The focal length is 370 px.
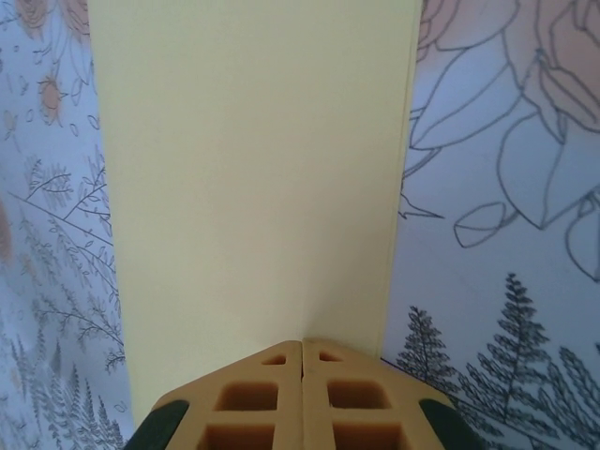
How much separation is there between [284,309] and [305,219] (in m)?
0.026

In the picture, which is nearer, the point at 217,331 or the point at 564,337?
the point at 564,337

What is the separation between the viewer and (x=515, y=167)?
60 millimetres

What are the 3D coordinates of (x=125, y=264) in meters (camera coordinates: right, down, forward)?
(-0.066, 0.015, 0.138)

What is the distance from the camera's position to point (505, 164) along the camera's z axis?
0.061 meters

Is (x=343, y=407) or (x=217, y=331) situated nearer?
(x=343, y=407)

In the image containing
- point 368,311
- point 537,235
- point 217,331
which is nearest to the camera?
point 537,235

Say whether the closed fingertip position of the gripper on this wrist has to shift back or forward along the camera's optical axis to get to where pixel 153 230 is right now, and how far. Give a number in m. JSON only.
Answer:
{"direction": "forward", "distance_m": 0.029}

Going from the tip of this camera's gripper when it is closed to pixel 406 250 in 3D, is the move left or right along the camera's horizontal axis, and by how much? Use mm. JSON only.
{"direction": "right", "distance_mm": 20}

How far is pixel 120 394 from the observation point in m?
0.165

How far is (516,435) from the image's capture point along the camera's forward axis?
68 mm

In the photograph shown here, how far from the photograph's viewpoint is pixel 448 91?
0.208ft

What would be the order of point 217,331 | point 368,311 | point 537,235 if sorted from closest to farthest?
point 537,235 < point 368,311 < point 217,331

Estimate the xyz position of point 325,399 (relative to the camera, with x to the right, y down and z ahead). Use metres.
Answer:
(0.004, 0.031, 0.064)

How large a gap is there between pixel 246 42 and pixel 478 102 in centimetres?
5.3

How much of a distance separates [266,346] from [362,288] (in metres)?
0.037

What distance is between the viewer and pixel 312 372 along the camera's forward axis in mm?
73

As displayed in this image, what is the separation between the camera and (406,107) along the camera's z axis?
68mm

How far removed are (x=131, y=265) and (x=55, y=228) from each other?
63 millimetres

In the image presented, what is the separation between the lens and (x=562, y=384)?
0.062 meters

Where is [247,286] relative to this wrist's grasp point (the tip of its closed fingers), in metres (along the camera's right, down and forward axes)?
(-0.015, -0.017, 0.008)

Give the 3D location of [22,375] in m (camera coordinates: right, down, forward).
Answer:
(-0.189, 0.103, 0.250)

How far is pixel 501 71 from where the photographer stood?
0.192 feet

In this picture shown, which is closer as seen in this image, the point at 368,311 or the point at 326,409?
the point at 326,409

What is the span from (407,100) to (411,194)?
0.017 m

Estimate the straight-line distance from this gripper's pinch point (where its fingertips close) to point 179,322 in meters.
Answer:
0.052

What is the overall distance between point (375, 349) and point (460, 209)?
0.037 m
